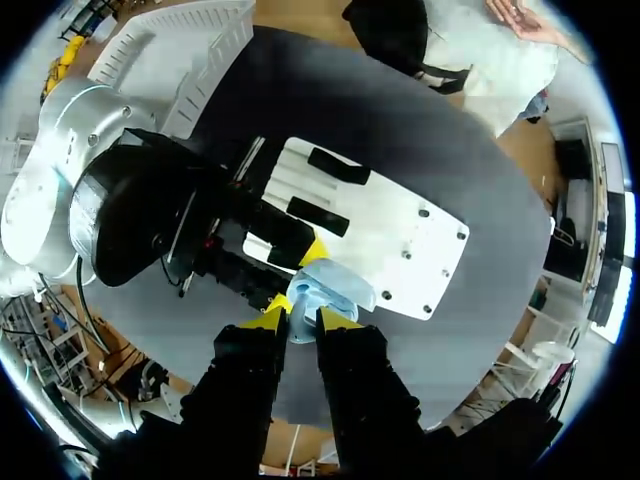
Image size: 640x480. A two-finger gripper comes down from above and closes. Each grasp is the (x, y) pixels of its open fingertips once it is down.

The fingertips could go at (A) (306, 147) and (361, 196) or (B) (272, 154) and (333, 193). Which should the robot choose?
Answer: A

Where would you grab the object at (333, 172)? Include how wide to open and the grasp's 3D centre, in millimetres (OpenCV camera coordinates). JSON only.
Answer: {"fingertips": [[329, 185], [342, 153]], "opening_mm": 43, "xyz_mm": [32, -75, 238]}

